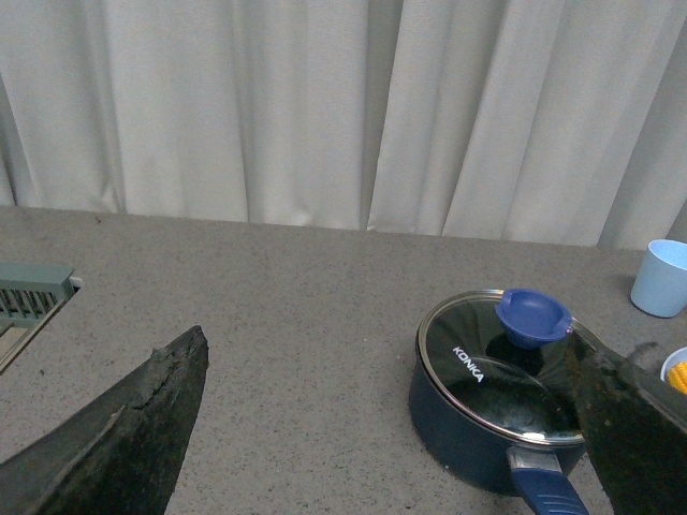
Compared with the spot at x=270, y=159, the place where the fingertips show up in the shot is lower.
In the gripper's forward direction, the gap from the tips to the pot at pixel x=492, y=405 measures 14.7 centimeters.
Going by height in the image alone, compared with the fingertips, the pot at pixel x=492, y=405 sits lower.
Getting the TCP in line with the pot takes 10.3 centimeters to the right and 18.6 centimeters down.
